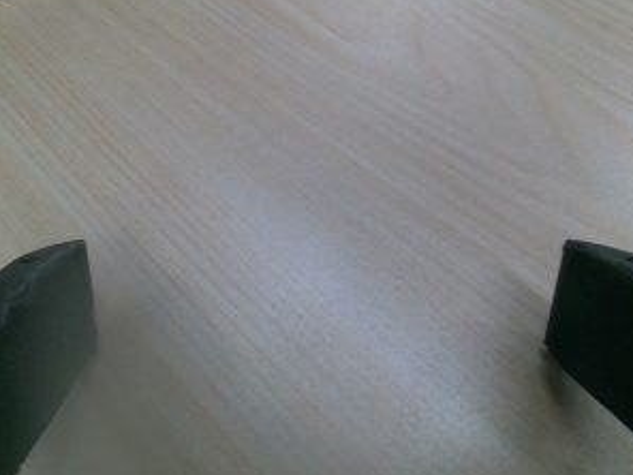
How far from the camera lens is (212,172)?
113mm

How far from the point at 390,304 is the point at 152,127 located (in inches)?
2.92

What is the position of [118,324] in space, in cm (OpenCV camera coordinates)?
(-4.1, 1.8, 9.4)

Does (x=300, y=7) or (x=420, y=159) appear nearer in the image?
(x=420, y=159)

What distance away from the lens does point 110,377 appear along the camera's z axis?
89 mm

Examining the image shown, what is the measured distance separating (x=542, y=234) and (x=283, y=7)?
0.326 feet

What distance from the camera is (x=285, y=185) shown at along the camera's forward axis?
0.372ft

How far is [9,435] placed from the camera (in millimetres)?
58

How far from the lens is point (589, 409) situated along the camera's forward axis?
9.7 centimetres

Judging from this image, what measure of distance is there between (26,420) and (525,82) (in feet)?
0.467

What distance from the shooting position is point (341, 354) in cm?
9.6

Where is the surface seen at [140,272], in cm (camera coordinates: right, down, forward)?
(-3.9, 0.8, 10.0)

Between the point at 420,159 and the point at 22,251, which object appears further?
the point at 420,159

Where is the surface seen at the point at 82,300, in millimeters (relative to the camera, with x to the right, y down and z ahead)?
(-40, 11, 76)

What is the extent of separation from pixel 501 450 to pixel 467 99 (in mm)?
88

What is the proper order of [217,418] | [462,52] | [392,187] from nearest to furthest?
[217,418] < [392,187] < [462,52]

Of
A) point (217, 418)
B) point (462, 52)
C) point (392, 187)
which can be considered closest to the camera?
point (217, 418)

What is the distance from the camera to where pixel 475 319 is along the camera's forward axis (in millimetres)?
103

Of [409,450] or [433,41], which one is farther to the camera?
[433,41]

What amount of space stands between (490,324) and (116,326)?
79 mm

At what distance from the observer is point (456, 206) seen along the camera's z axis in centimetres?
11.5

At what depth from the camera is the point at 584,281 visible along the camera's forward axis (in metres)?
0.081

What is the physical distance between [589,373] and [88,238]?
0.102 meters
